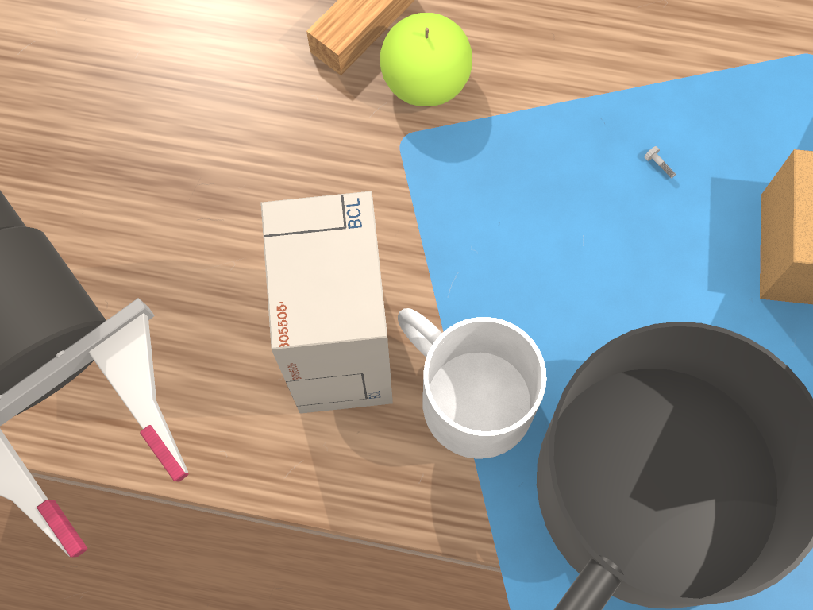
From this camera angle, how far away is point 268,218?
2.092 feet

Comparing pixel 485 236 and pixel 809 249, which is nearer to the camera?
pixel 809 249

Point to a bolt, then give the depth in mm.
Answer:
(659, 160), 816 mm

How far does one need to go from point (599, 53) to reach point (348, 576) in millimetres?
801

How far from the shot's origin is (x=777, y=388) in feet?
2.291

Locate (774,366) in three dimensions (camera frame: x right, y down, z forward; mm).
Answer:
(228, 38, 683)

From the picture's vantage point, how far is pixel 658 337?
704 mm

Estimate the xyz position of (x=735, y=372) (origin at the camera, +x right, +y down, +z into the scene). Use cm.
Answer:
(21.7, 4.4, 72.7)

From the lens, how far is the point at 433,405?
689 millimetres

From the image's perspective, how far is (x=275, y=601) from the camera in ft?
4.574

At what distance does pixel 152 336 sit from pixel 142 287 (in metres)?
0.038

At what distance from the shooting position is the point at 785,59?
33.53 inches

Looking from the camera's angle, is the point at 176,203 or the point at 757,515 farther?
the point at 176,203

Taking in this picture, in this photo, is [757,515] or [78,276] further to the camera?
[78,276]

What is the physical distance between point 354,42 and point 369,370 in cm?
28.3

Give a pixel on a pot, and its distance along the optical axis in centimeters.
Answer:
[679, 469], 74.8 centimeters

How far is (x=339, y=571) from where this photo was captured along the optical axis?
1405mm

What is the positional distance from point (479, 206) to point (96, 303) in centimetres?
28.7

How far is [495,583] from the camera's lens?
4.591 feet
